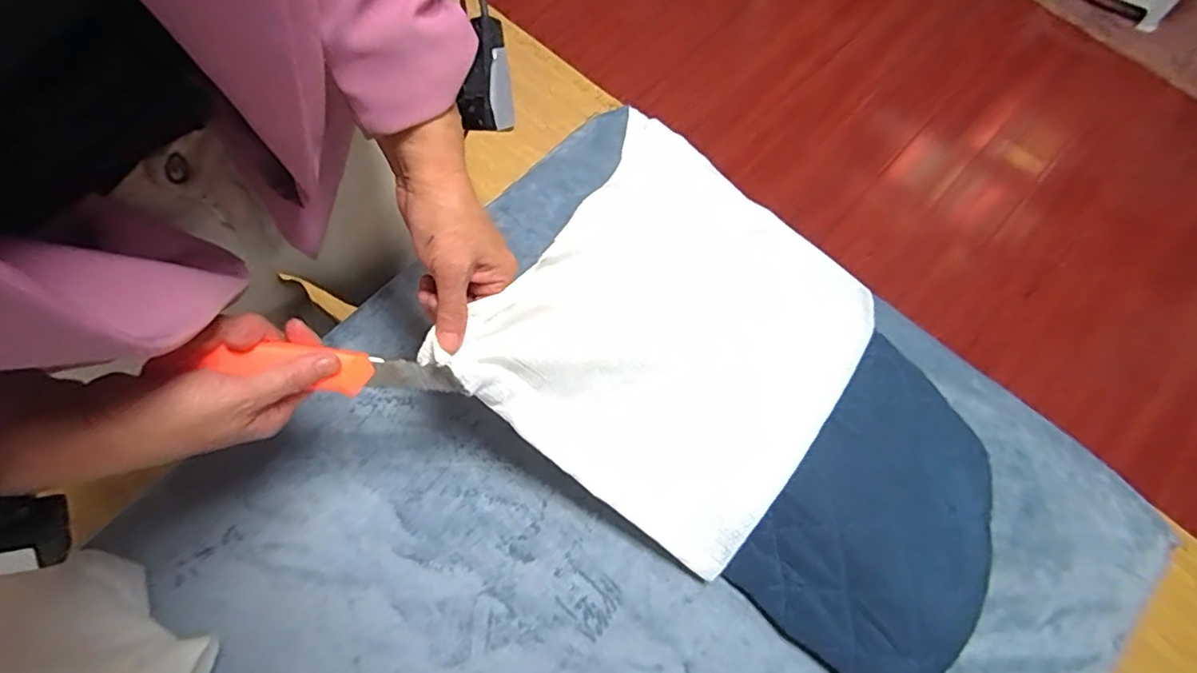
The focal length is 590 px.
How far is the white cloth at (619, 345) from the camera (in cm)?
51.0
